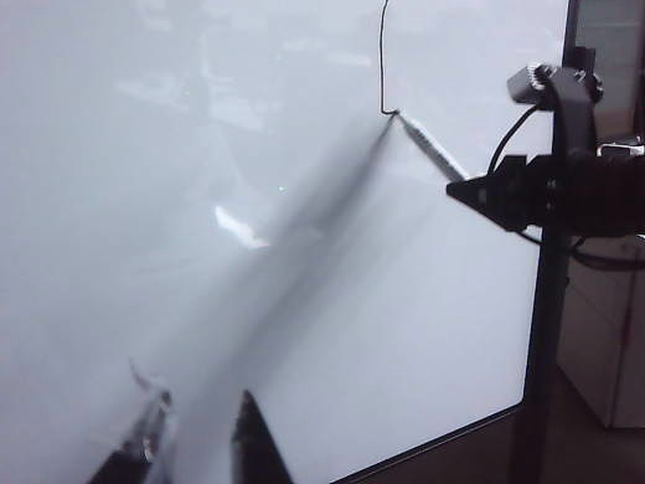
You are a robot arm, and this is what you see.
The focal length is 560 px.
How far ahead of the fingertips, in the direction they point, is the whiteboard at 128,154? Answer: 33.5 cm
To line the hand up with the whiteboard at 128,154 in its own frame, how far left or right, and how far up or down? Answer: Left 9.7 cm, down 11.3 cm
